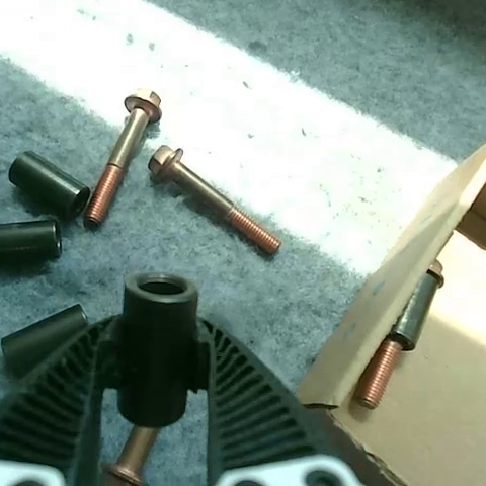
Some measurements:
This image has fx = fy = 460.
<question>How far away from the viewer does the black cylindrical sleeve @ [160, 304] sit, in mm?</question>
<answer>112 millimetres</answer>
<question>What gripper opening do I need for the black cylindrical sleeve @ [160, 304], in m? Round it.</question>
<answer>0.02 metres</answer>
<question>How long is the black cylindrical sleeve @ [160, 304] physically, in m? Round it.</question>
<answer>0.04 metres</answer>
